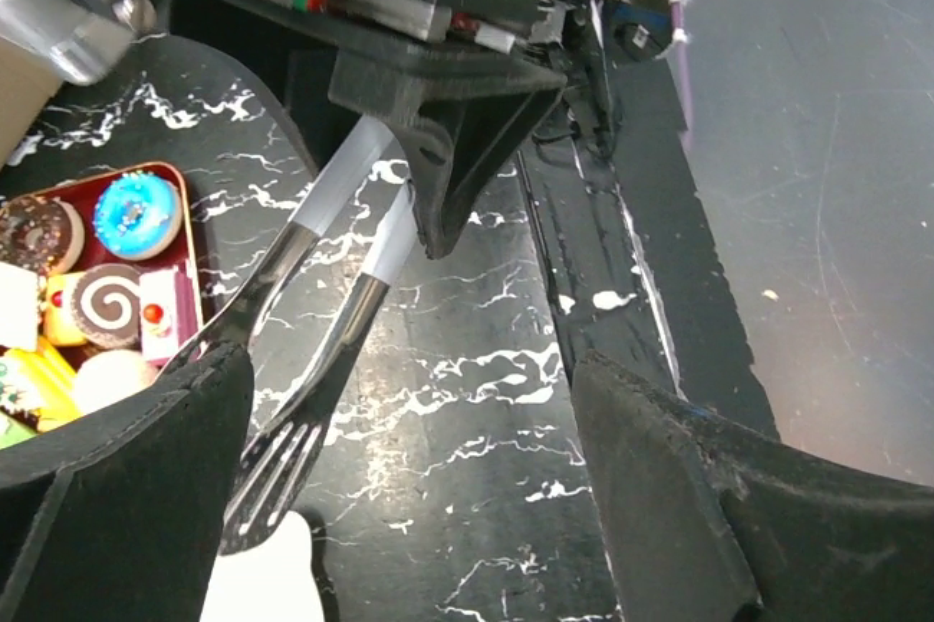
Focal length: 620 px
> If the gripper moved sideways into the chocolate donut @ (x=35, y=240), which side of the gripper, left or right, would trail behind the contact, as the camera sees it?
Right
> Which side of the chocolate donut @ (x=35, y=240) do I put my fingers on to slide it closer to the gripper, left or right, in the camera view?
Left
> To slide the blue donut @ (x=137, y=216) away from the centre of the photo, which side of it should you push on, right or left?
Right
